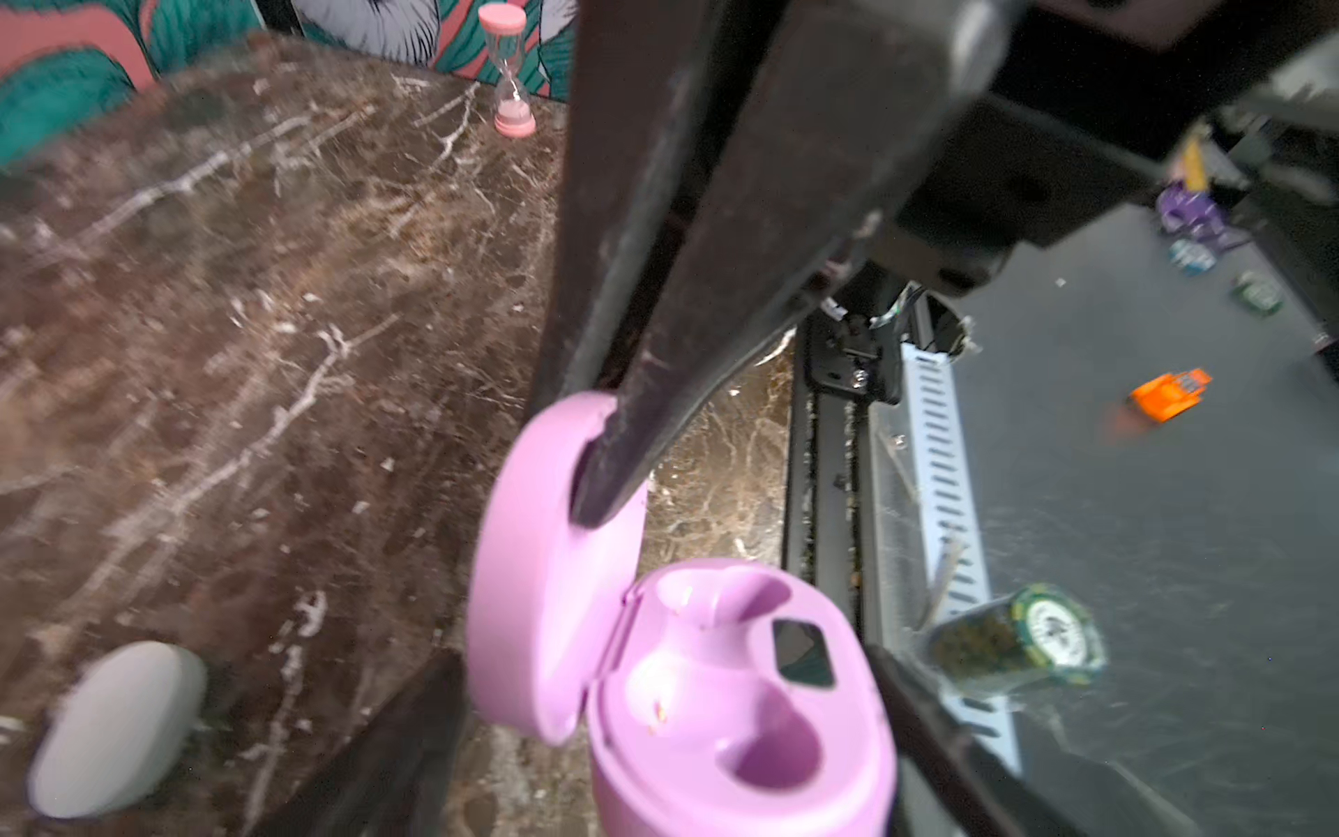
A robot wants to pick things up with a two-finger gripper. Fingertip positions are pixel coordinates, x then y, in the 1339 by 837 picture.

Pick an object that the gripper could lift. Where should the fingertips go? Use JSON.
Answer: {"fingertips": [[976, 579], [1051, 721]]}

